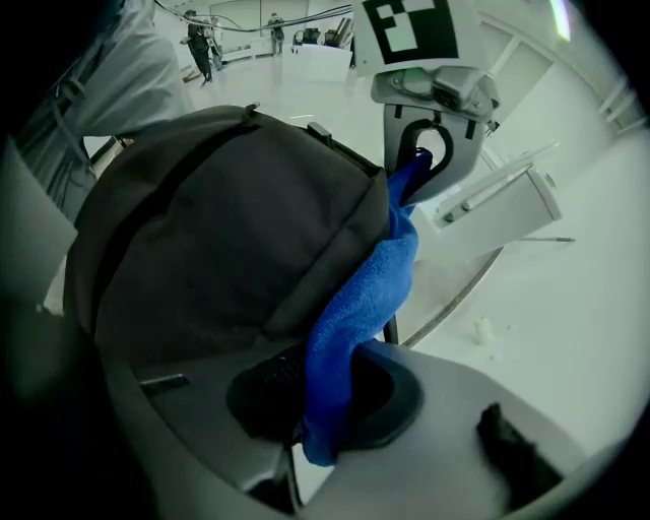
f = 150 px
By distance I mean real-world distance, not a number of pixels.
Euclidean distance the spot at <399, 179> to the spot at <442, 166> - 45 mm
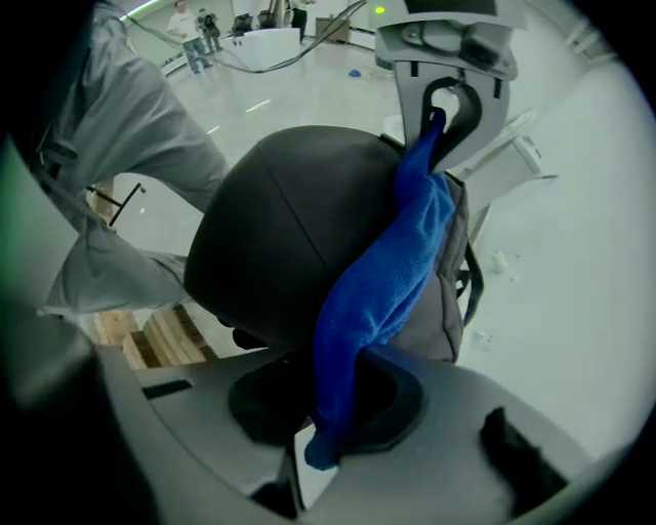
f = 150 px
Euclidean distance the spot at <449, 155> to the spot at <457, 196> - 110 mm
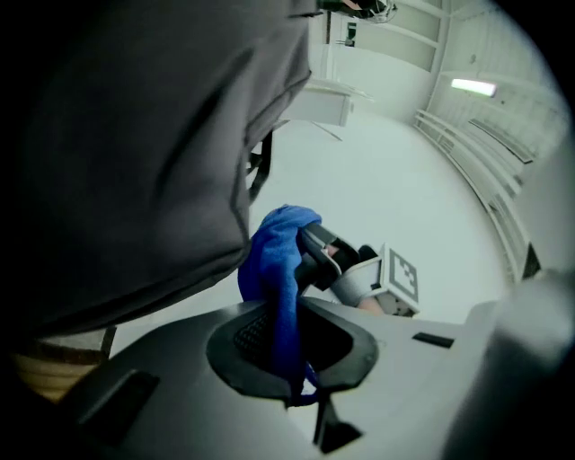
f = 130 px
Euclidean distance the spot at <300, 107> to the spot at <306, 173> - 393 mm
